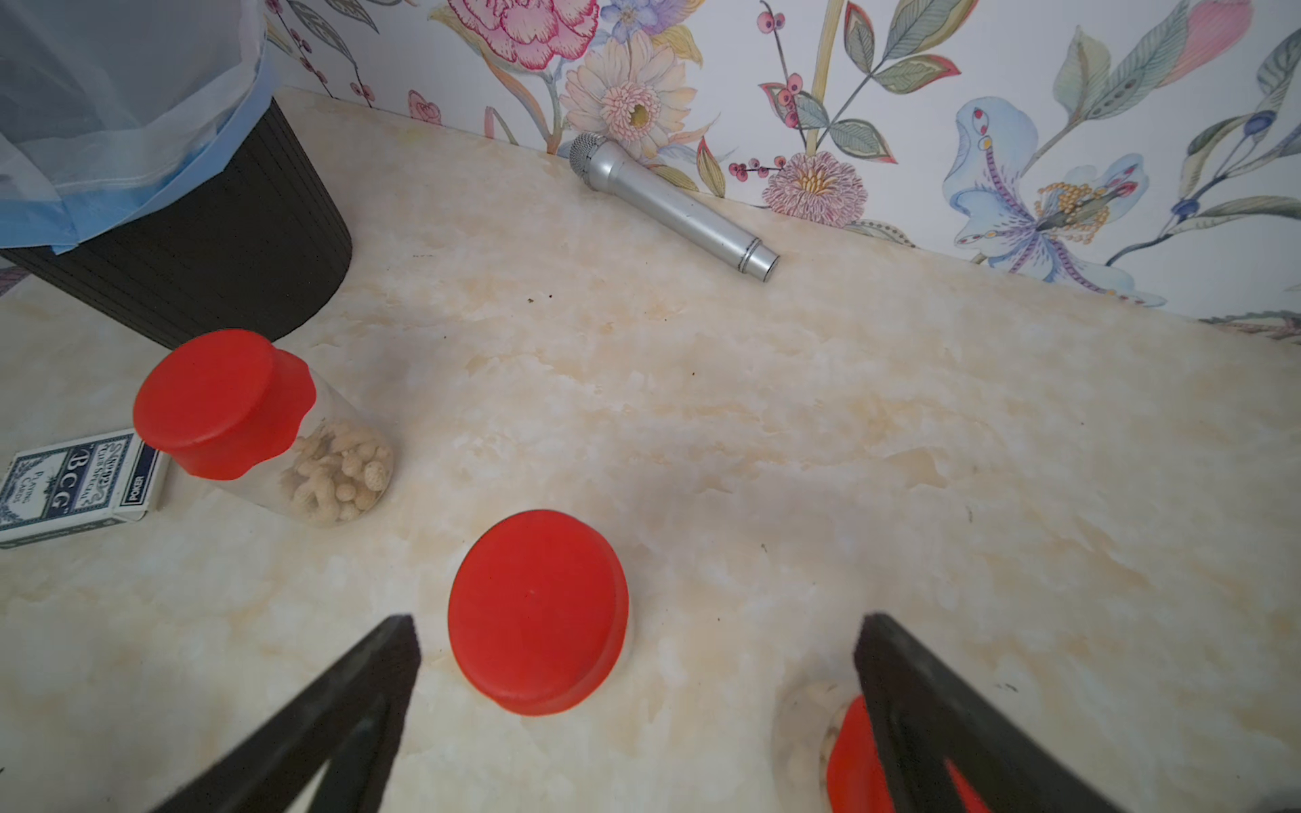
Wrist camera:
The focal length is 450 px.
Question: To shrink the gap between the jar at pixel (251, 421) and the silver microphone, which way in the picture should the jar be slid, right or left?
Answer: Right.

Question: To focus on the red lid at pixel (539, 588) instead of the silver microphone, should a photographer set the lens farther or nearer?
Answer: Nearer.

Question: If this image were mirrored left-to-right, would the jar then be to the right or left of the red lid?
Answer: Right.

Question: When rendering a z-buffer whose values increase with distance from the camera, which has the larger value, the jar or the silver microphone?
Answer: The silver microphone.

